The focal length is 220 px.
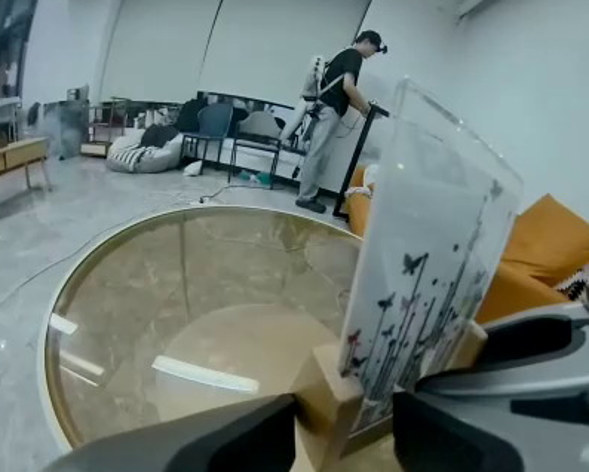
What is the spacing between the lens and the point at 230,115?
2.531 meters

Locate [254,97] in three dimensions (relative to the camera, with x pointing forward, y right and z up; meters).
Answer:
(2.582, -0.510, 1.650)

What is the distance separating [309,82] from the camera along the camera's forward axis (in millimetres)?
1780

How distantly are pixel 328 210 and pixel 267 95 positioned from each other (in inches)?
62.60

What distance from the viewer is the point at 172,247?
0.448 m

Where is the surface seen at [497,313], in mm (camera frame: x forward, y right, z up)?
(385, 492, -173)

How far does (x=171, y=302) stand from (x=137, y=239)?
6.40 inches

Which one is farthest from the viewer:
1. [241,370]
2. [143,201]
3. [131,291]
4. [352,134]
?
[352,134]

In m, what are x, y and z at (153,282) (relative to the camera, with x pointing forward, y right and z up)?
(0.412, -0.279, -0.081)

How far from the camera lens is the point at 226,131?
2567mm

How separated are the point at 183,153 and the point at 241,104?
0.880m

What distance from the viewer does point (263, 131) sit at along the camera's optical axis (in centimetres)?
247.9

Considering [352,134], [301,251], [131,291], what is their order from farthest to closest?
[352,134] > [301,251] > [131,291]

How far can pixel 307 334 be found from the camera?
0.539m

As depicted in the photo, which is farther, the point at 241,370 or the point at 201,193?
the point at 201,193

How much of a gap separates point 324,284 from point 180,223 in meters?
0.355

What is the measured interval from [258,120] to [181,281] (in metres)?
2.379

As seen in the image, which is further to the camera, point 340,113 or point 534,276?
point 340,113

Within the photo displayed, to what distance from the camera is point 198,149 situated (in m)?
2.677

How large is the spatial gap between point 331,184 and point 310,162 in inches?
24.84

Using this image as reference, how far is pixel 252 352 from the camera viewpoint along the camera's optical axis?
47.8 cm

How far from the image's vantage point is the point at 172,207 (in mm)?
1543

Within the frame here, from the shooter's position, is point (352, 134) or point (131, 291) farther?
point (352, 134)
